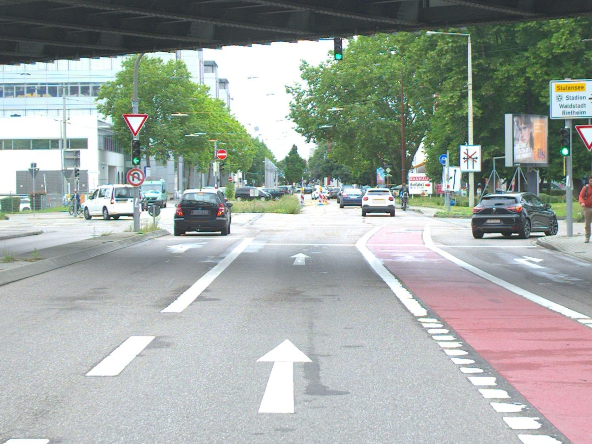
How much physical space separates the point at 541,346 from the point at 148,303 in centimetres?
665

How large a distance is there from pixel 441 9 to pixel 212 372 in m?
21.1

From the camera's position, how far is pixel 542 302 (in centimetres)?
2060

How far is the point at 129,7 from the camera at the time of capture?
28.4 meters

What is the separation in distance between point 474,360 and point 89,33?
2433cm

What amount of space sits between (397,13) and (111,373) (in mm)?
20390

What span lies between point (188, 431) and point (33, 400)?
1.76 m

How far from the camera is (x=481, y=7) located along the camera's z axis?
28.4 m

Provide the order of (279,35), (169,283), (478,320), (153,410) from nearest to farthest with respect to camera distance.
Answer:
1. (153,410)
2. (478,320)
3. (169,283)
4. (279,35)

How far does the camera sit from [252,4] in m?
30.8

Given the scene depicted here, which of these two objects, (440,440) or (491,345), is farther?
(491,345)

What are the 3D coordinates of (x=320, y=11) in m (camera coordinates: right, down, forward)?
(0.48, -4.15, 28.91)

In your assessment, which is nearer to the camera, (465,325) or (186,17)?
(465,325)

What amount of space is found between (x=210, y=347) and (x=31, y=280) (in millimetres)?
9939

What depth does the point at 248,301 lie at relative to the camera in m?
19.9

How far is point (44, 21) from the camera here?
30.7 meters

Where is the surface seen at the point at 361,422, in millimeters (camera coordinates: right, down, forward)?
(437, 1334, 9764)

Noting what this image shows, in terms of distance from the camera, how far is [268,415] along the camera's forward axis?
10060 millimetres

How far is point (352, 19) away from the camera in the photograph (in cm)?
3366

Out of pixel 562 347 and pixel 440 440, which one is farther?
pixel 562 347

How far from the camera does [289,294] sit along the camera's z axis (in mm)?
21446

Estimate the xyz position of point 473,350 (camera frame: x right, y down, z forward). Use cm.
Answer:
(173, 124, 1418)

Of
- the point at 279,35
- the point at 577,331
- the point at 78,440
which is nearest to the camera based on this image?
the point at 78,440
